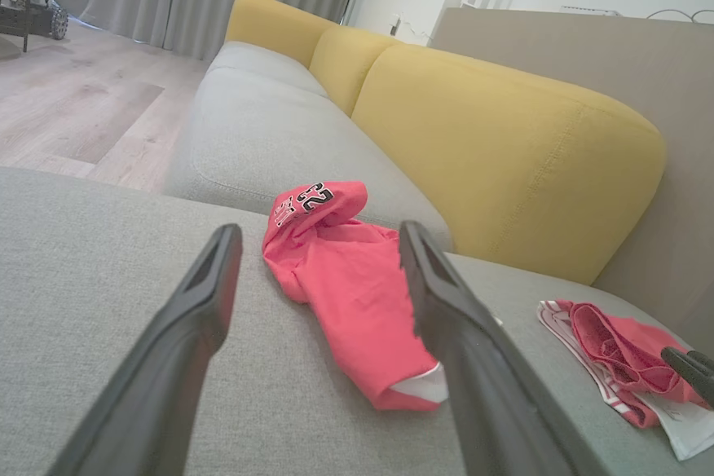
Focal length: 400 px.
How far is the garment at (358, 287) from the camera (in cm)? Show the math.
Physical size ≈ 23.3 cm
Edge pixels: (290, 191), (440, 401)
Size in the image = √((440 - 290)² + (401 - 191)²) = 258 px
Distance from the camera = focal length × physical size / size in the image = 400 × 23.3 / 258 = 36.1 cm
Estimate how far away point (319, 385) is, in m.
0.286
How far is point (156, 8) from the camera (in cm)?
340.2
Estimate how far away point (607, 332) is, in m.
0.409
